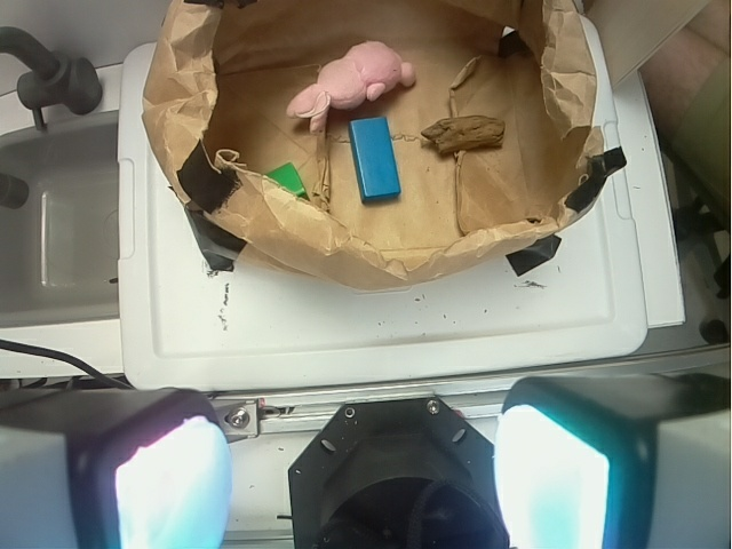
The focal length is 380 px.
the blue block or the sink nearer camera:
blue block
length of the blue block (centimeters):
6.4
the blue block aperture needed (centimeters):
3.0
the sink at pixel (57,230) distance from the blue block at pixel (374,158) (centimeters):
30.8
